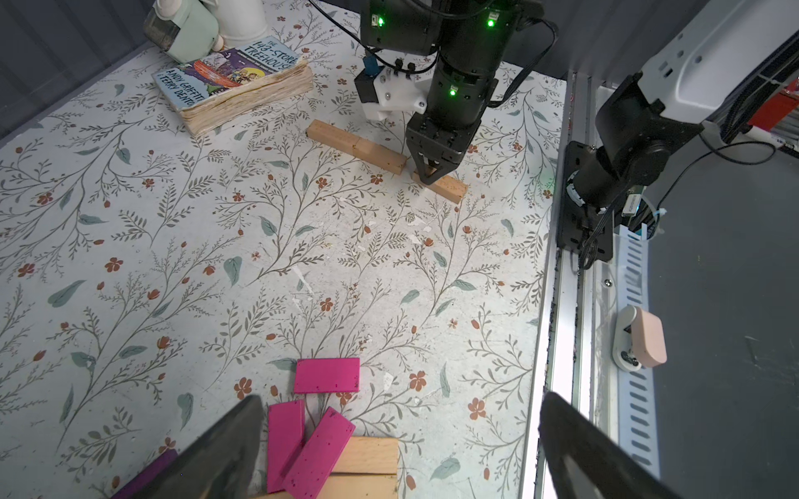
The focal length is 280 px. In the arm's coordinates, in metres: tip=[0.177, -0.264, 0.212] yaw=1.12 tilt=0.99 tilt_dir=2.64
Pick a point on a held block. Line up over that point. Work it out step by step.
Held block: pixel (450, 191)
Going straight down, the gripper lands at: (384, 415)
Offset right in the image ≈ 0.083 m
Offset up in the image ≈ 0.249 m
Image right, in the arm's axes = (cos(yaw), sin(yaw)) = (cos(1.12), sin(1.12)) = (0.436, 0.900)
Image up, in the arm's axes = (-sin(yaw), cos(yaw)) = (-0.900, 0.436)
Move = offset right × image right + offset up × image up = 0.083 × (0.436, 0.900) + 0.249 × (-0.900, 0.436) = (-0.188, 0.183) m
New position = tip + move = (0.177, -0.264) + (-0.188, 0.183) = (-0.011, -0.081) m
Distance to move = √((-0.188)² + 0.183²) = 0.262 m
Lined up before the move (within 0.02 m)? 0.262 ≥ 0.02, so no
